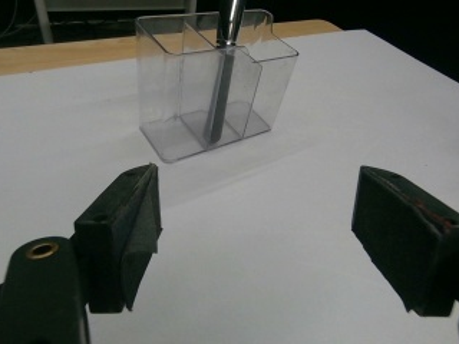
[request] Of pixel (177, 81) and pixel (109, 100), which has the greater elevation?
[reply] It's pixel (177, 81).
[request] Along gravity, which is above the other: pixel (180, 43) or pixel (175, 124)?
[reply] Pixel (180, 43) is higher.
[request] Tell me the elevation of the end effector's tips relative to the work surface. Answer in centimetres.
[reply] I'd estimate 11.2 cm.
